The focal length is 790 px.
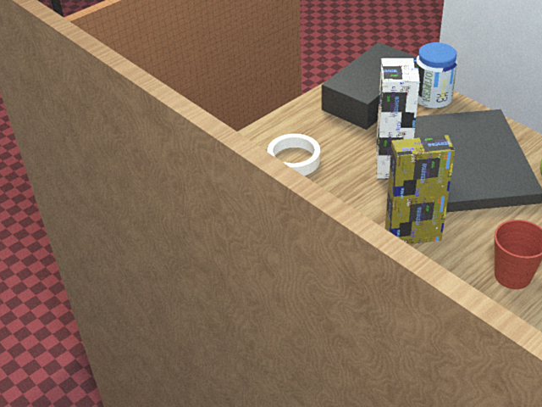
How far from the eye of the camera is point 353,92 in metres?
1.474

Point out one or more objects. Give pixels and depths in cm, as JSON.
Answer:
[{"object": "box", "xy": [418, 188], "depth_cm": 118.0}, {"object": "jar", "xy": [436, 75], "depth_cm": 146.9}, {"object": "cup", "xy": [521, 244], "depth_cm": 119.5}]

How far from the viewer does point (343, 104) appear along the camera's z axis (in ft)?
4.886

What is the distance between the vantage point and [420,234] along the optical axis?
1.247 meters

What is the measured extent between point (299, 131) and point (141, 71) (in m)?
0.718

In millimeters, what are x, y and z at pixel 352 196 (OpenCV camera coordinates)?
(141, -12, 1351)

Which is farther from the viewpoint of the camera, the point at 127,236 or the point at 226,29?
the point at 226,29

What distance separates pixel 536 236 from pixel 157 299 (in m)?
0.568

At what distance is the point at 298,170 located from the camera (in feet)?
4.540

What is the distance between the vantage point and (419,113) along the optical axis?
1519 millimetres

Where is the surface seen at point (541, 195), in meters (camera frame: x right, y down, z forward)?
(0.453, -0.013, 1.303)

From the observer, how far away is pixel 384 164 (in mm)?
1355

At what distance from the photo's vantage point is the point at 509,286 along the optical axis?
117.8 centimetres

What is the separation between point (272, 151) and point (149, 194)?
21.35 inches

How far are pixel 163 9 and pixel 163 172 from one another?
2.654ft

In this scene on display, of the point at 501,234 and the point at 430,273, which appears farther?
the point at 501,234

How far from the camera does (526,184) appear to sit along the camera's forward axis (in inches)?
51.90
